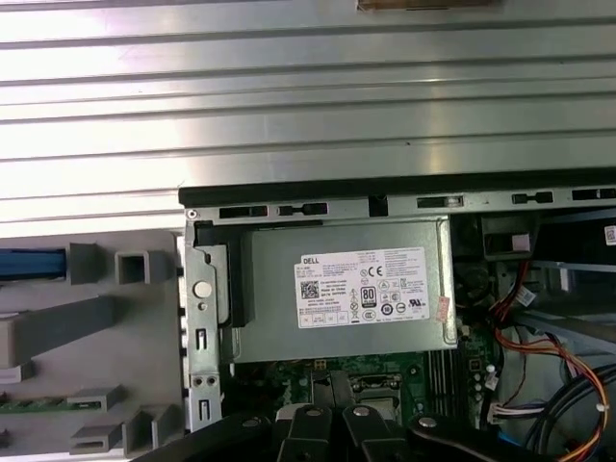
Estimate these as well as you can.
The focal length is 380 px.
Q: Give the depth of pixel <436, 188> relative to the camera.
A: approximately 0.215 meters
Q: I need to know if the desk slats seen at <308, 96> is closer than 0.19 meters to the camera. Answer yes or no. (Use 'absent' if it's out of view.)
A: no
